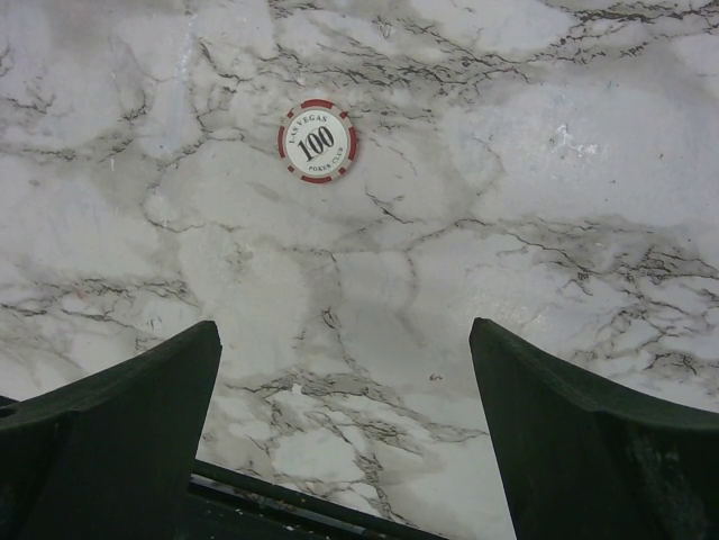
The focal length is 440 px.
Quick check: fingertips to the red-and-white poker chip, along the approach axis, how far? 11 centimeters
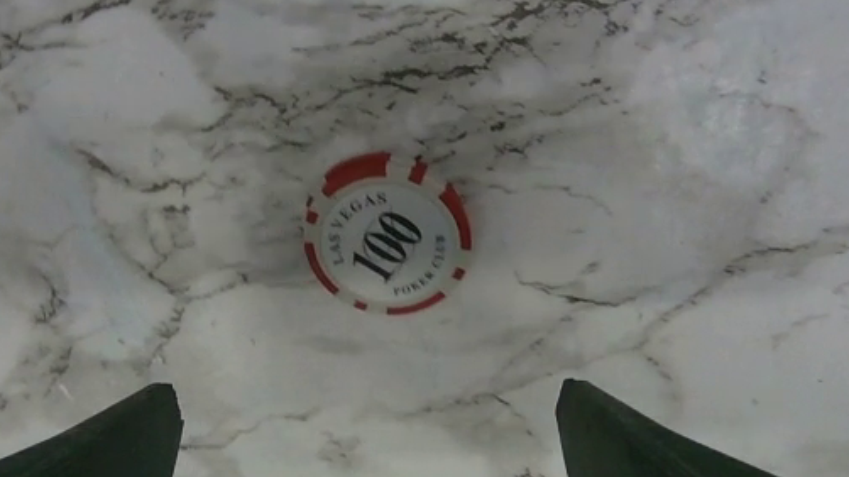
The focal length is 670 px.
Quick check: fingertips to the red-and-white poker chip, along the approach axis, how far? 3 centimeters
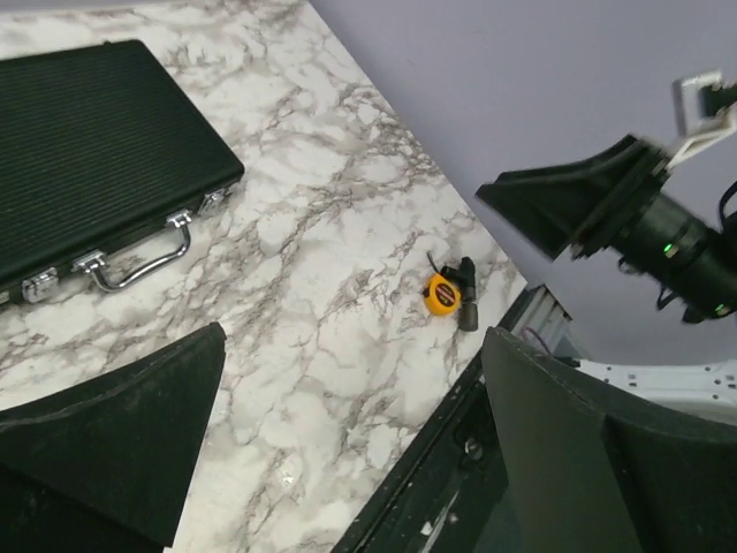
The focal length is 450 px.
Quick check: fingertips to the silver latch @ (39,287), along the approach axis, how far? 17 centimeters
